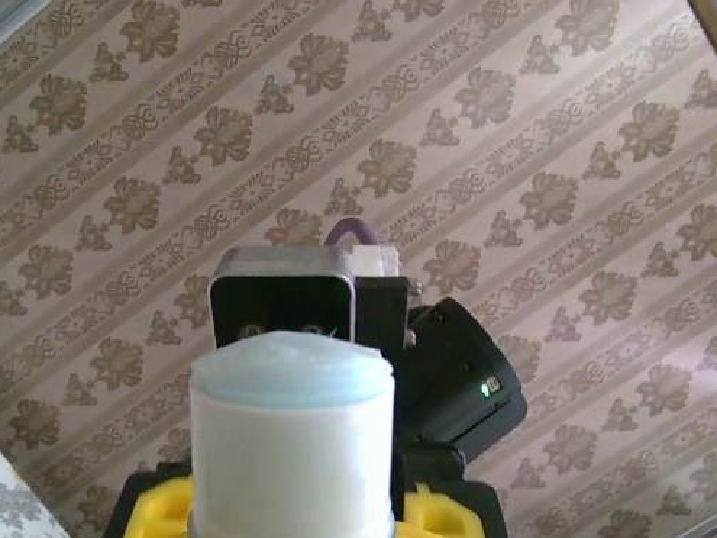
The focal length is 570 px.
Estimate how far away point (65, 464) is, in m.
0.73
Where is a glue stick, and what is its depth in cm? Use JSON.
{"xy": [290, 522], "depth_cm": 6.0}
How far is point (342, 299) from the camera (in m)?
0.16
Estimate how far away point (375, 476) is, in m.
0.06
